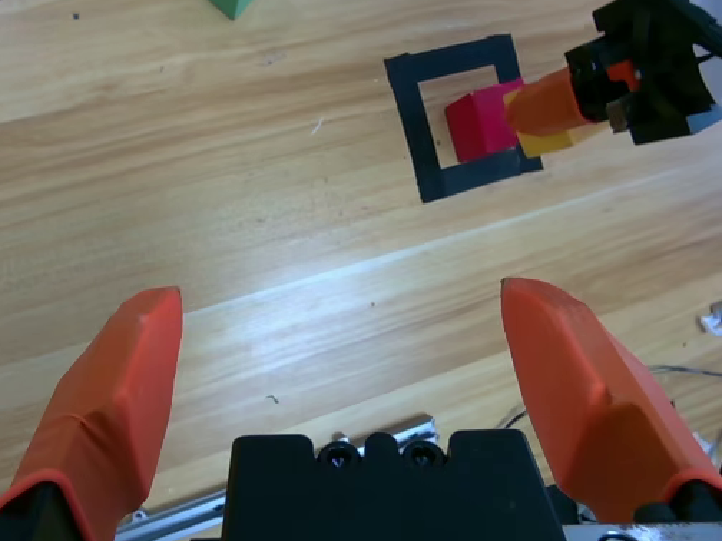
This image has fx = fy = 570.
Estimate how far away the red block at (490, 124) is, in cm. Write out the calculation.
Real span ≈ 4.0 cm
Opposite edges: (481, 90), (498, 151)
Span in the image = √((498 − 481)² + (151 − 90)²) = 63 px
Distance from the camera = focal length × real span ÷ span in the image = 570 × 4.0 ÷ 63 = 36.2 cm
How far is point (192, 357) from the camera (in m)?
0.357
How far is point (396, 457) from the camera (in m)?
0.074
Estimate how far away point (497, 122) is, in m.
0.360
